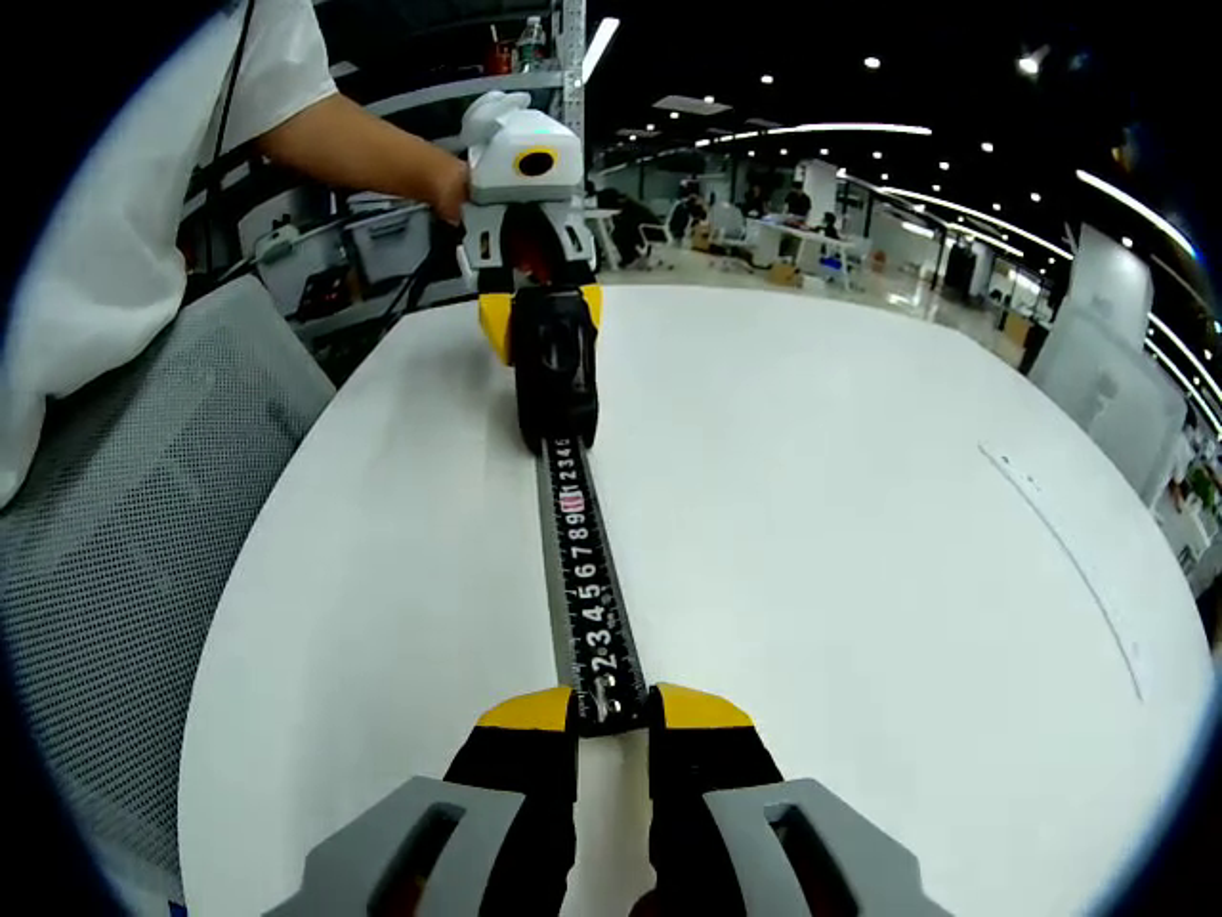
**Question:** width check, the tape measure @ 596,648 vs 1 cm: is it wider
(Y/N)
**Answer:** Y

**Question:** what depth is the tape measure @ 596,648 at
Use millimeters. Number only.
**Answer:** 129

